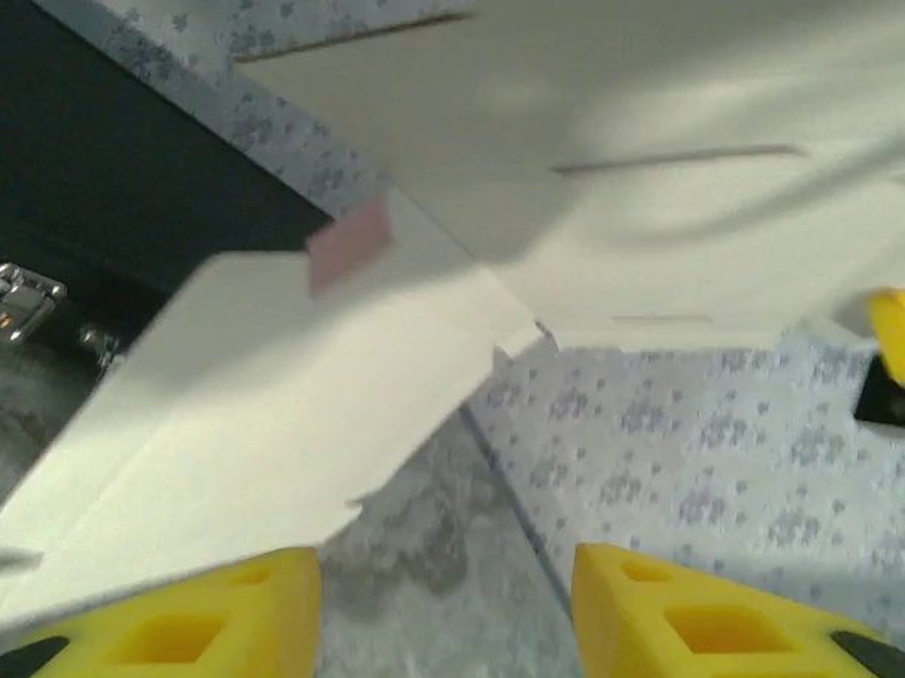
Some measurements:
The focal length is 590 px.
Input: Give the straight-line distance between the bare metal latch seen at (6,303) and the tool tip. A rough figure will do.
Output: About 23 cm
